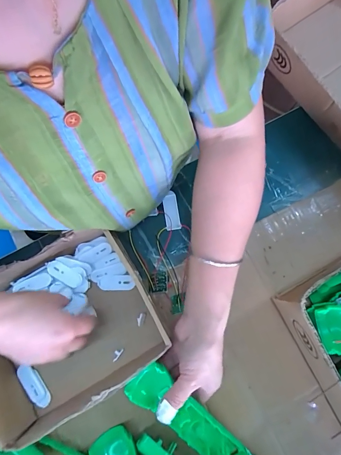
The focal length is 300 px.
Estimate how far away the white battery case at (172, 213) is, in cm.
42.2
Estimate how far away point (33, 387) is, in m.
0.371
